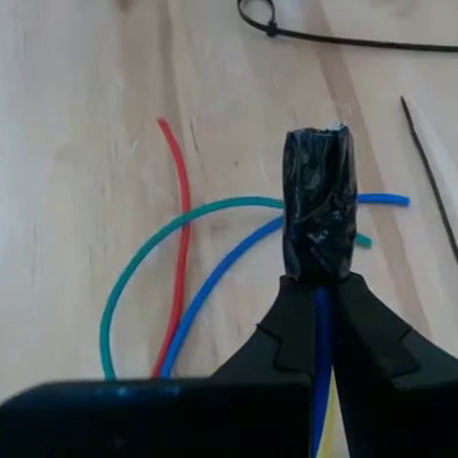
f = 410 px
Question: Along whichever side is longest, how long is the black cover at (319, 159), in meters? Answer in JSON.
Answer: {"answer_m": 0.037}

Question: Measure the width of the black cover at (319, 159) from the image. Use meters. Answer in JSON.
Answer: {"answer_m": 0.017}

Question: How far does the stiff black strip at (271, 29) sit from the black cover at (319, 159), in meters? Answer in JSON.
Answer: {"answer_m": 0.210}

